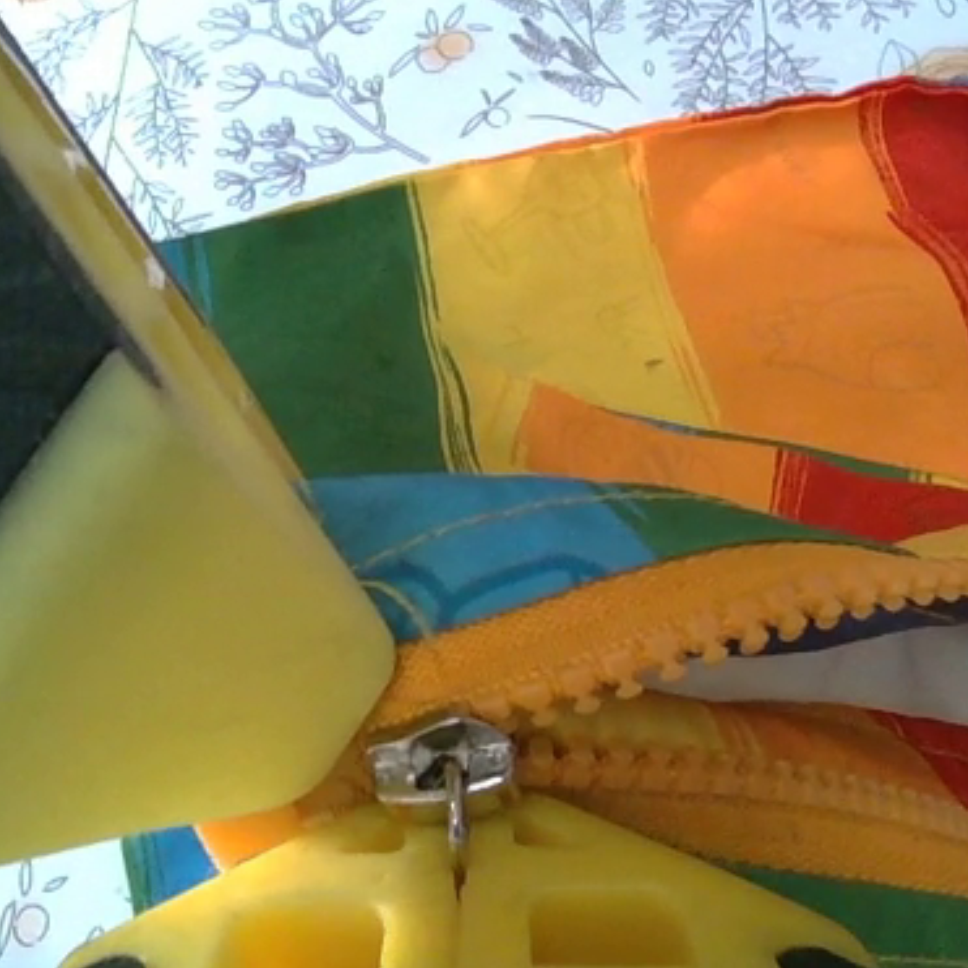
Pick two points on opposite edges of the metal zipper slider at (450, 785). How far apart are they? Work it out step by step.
Real size ≈ 1.0 cm
Endpoints: (417, 815), (508, 737)
Apparent size = √((508 − 417)² + (815 − 737)²) = 120 px
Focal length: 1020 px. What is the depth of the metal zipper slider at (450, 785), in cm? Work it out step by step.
Distance = focal length × real size ÷ apparent size = 1020 × 1.0 ÷ 120 = 8.5 cm
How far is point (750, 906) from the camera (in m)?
0.068
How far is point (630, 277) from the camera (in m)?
0.241
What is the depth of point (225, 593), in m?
0.064
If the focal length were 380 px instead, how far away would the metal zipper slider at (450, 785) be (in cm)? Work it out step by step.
Distance = focal length × real size ÷ apparent size = 380 × 1.0 ÷ 120 = 3.2 cm
